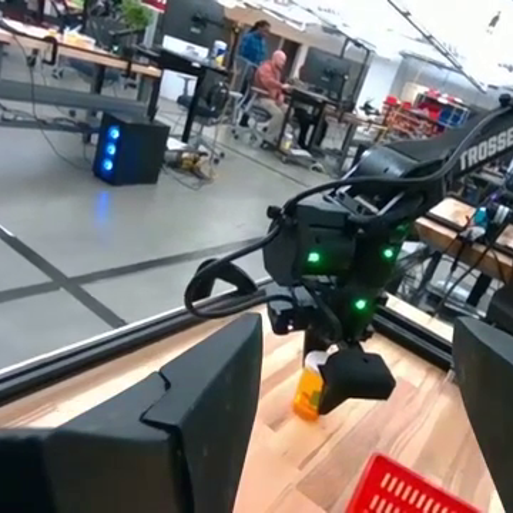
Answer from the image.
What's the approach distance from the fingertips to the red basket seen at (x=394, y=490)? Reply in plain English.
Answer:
Around 22.4 cm to go.
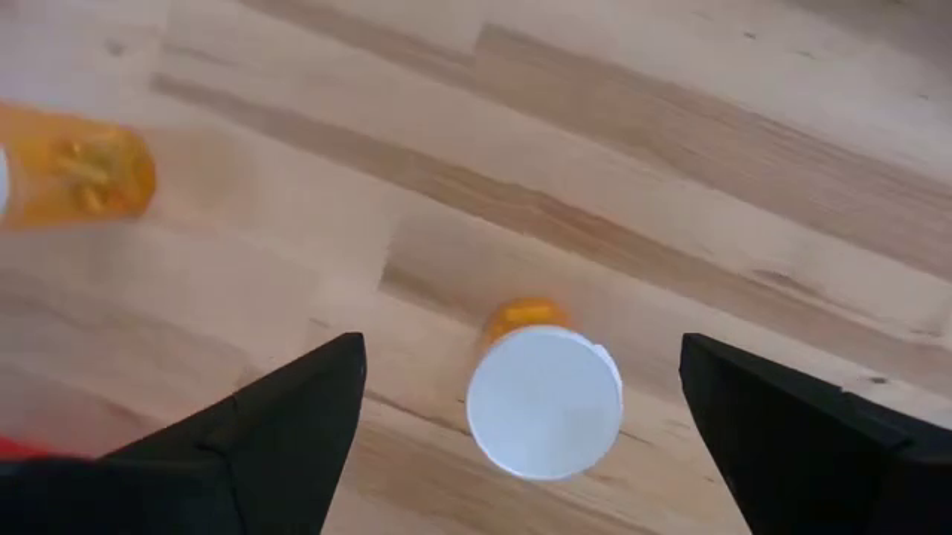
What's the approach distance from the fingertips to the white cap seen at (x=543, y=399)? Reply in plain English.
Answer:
Around 1.9 cm to go.
